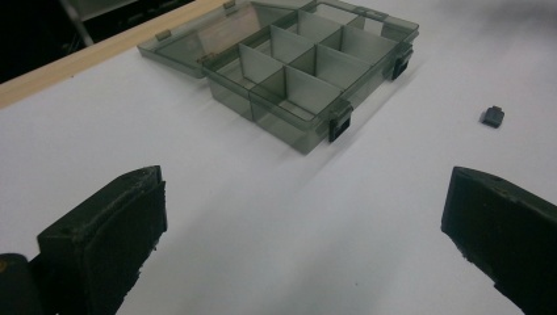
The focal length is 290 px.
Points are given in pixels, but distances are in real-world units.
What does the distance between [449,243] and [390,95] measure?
0.525ft

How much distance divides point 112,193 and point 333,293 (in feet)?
0.516

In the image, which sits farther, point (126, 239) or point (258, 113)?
point (258, 113)

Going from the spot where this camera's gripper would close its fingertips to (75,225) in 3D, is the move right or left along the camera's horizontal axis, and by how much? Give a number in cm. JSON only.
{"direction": "left", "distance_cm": 5.0}

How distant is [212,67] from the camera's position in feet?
0.926

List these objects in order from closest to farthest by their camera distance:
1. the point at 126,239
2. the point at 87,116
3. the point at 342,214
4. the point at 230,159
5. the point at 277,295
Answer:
the point at 126,239 < the point at 277,295 < the point at 342,214 < the point at 230,159 < the point at 87,116

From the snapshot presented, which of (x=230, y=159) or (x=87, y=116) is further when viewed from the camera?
(x=87, y=116)

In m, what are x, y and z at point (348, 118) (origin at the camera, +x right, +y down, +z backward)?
(0.062, -0.035, -0.254)

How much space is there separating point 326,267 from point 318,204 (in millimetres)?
48

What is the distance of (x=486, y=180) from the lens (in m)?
0.077

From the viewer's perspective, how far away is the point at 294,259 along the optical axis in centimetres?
19.6

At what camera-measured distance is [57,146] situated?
27.0 cm

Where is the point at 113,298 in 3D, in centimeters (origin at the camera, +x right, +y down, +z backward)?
(-3.6, 3.1, -6.2)

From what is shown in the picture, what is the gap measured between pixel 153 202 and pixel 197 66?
26.0 centimetres

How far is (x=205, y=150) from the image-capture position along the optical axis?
0.850 feet

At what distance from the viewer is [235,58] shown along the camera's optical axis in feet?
0.988

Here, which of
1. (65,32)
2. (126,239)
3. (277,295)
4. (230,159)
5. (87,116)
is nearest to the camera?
(126,239)

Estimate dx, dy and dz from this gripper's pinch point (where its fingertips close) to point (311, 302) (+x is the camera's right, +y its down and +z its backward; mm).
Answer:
(11, 84, -65)

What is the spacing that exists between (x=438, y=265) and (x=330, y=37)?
23.3 cm

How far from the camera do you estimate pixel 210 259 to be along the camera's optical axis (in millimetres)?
198

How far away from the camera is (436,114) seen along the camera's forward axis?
278 mm

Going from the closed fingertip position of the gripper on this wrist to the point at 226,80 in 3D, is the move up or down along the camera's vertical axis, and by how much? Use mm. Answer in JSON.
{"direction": "up", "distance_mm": 77}

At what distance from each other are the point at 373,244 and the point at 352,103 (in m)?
0.132

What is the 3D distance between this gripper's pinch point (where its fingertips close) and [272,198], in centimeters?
11.6

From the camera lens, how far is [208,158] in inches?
9.97

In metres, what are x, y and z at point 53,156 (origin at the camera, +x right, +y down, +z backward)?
(-0.209, -0.001, -0.262)
